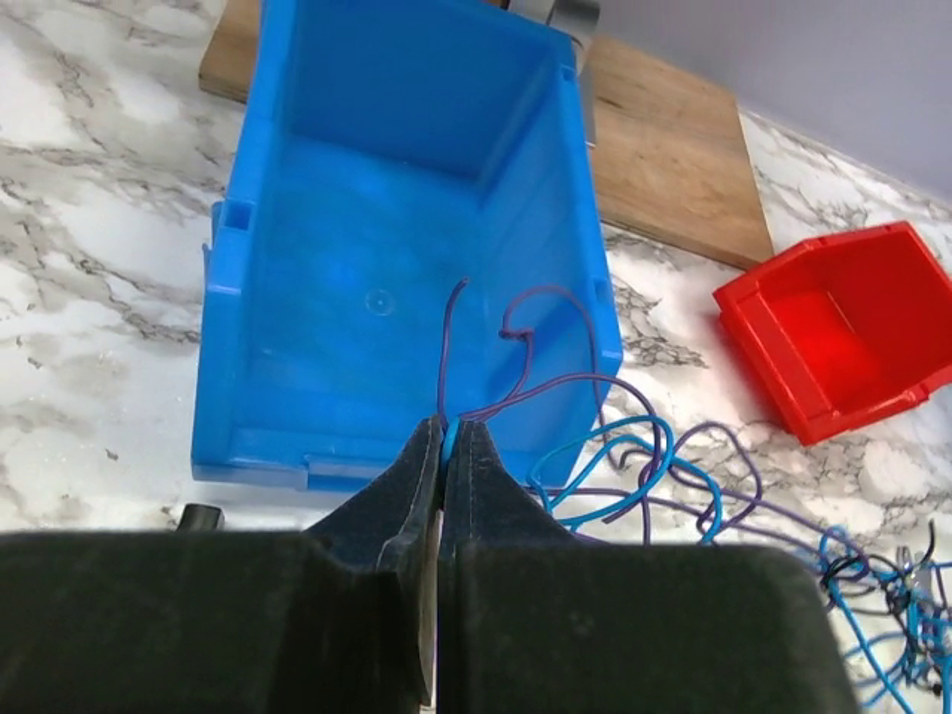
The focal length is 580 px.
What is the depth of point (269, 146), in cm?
21.0
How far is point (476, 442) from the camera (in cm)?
12.3
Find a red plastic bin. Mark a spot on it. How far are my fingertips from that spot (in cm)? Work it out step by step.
Where the fingertips would meet: at (454, 437), depth ≈ 14.9 cm
Red plastic bin: at (841, 323), depth ≈ 48.4 cm
Ahead = object depth - fingertip depth = 48.4 - 14.9 = 33.5 cm
Right of the fingertips ≈ 30.9 cm
Down from the fingertips ≈ -5.3 cm
Distance = √(ahead² + right² + down²) = √(33.5² + 30.9² + (-5.3)²) = 45.9 cm
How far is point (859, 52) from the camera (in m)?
0.556
